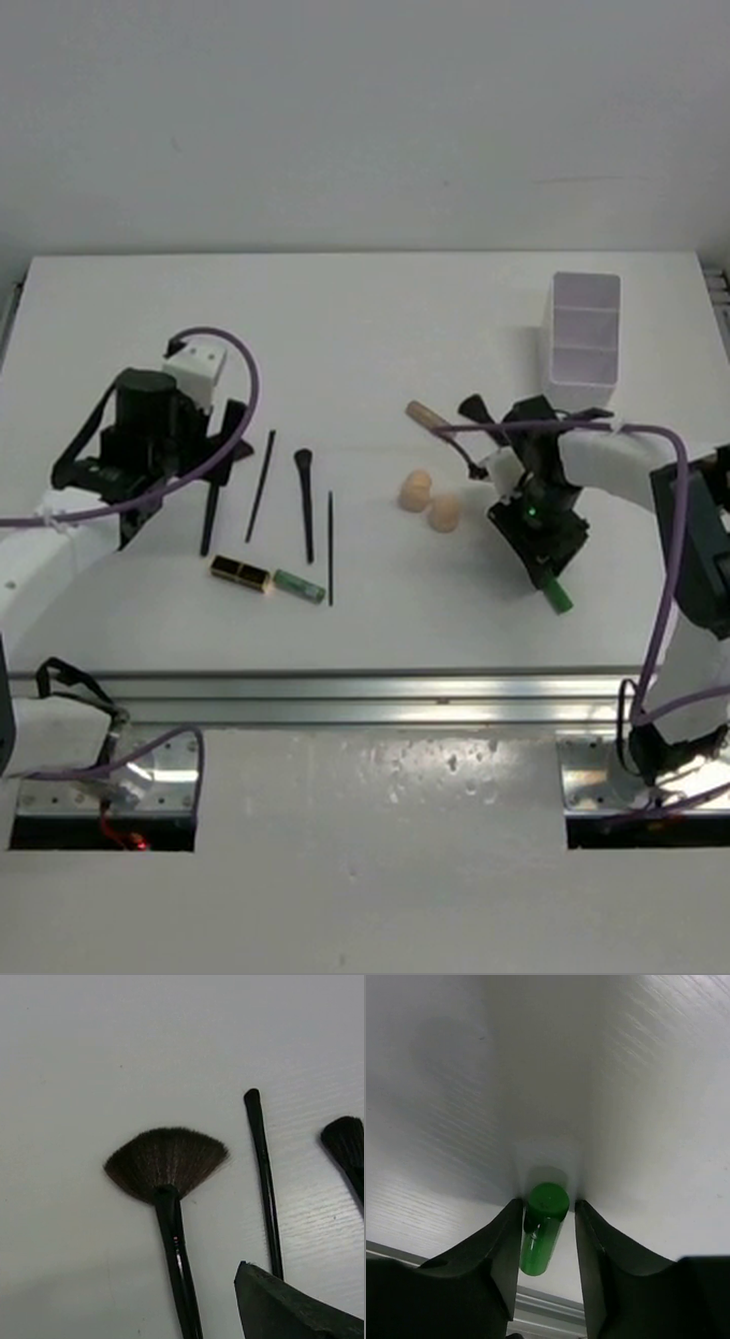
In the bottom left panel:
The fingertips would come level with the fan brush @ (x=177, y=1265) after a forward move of 67 mm.
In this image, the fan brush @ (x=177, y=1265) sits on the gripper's right.
